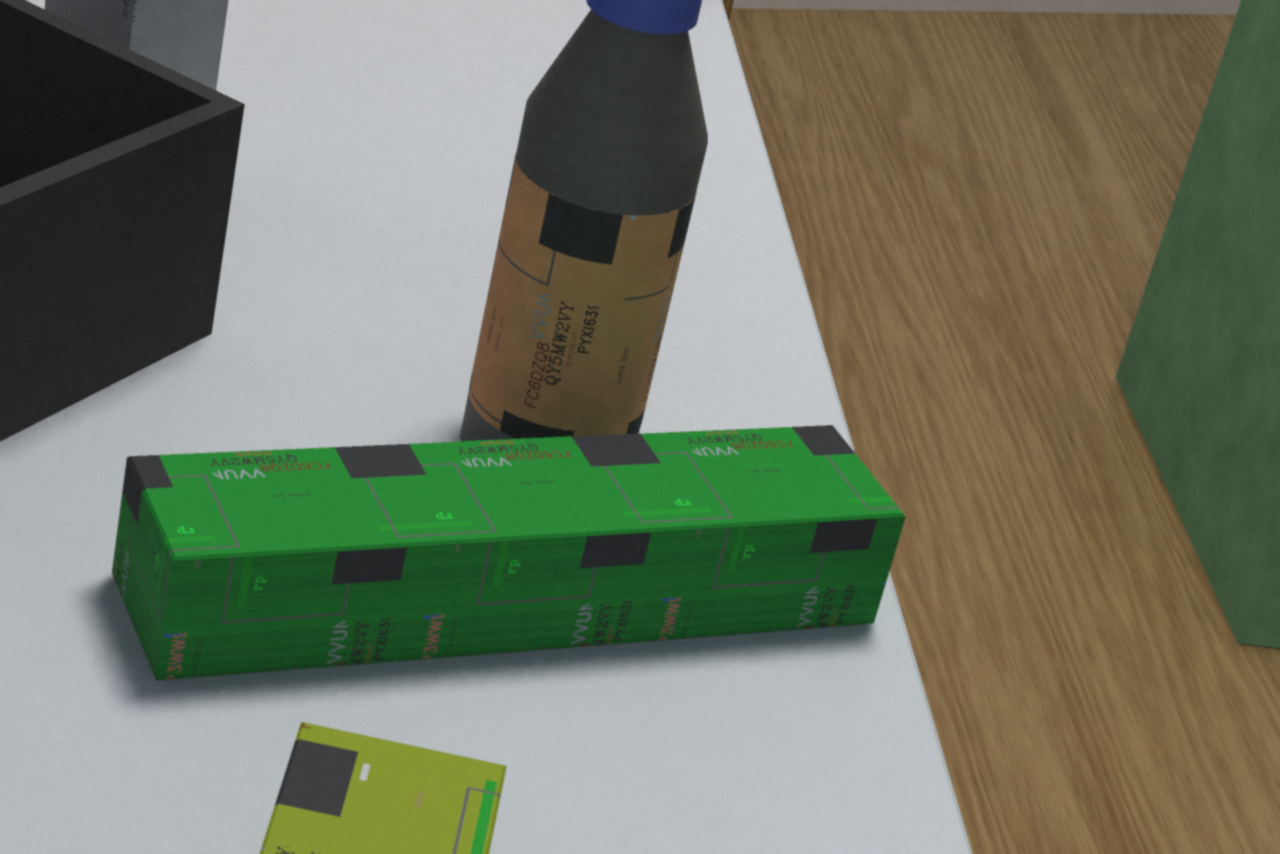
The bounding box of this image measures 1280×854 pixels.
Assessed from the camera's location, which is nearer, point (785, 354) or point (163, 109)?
point (163, 109)

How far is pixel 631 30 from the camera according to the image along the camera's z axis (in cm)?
73.4

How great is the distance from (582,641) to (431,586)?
1.97 inches

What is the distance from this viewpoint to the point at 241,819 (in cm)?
64.8

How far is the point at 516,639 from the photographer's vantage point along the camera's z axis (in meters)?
0.722

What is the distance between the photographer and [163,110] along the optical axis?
2.628 feet

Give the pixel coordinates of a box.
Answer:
(495, 546)

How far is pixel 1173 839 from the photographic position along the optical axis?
2.302m

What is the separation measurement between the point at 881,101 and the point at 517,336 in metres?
2.755

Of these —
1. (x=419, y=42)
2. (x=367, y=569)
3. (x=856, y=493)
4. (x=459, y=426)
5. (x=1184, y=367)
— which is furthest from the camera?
(x=1184, y=367)

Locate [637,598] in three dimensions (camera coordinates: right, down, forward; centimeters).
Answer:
(-0.1, 4.4, 73.0)

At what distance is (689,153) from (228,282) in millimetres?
178

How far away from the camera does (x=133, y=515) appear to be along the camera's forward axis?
0.697 m

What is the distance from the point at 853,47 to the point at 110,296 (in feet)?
9.525

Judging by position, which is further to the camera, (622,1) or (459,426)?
(459,426)

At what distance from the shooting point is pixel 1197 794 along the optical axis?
2.362 meters

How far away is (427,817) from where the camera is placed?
598 millimetres

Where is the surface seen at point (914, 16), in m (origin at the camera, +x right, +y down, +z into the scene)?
(0.363, -0.543, 3.750)
